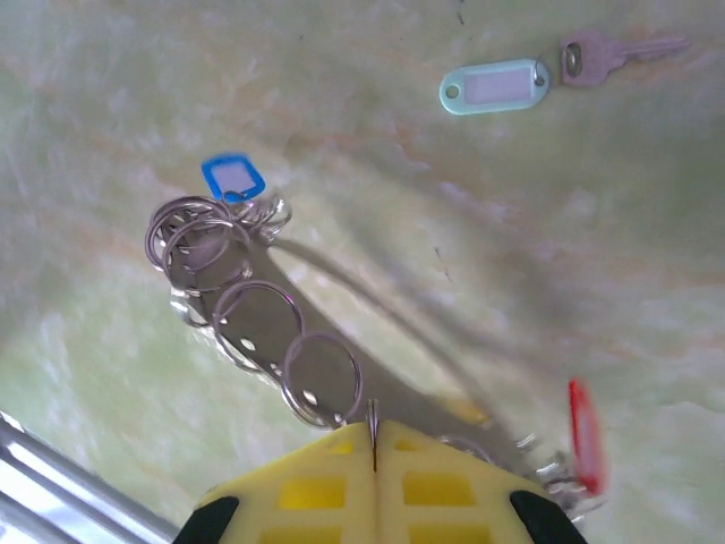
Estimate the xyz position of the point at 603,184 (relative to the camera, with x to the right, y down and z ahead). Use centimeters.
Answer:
(11.0, -4.1, 20.4)

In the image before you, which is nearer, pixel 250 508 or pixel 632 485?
pixel 250 508

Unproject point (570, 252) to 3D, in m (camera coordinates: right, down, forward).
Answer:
(0.098, -0.010, 0.210)

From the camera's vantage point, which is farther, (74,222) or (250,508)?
(74,222)

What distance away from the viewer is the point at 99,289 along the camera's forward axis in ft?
0.870

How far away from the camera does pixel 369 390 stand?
0.239 metres

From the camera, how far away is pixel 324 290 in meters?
0.237

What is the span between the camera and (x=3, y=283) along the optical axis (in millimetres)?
279

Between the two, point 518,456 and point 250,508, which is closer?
point 250,508

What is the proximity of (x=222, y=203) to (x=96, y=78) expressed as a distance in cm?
10.5

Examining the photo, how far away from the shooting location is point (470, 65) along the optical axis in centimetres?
20.9

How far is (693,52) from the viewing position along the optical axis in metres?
0.190

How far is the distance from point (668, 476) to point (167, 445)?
0.906 ft

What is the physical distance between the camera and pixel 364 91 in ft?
0.723

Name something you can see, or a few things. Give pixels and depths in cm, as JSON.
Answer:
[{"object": "green tabletop", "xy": [544, 227], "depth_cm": 21.1}, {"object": "blue key tag", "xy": [232, 177], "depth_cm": 23.8}, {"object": "red key tag", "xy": [583, 435], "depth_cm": 21.9}]

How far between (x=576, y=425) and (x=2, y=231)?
353mm

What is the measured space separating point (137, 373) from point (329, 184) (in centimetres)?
16.5

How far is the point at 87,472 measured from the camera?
285mm
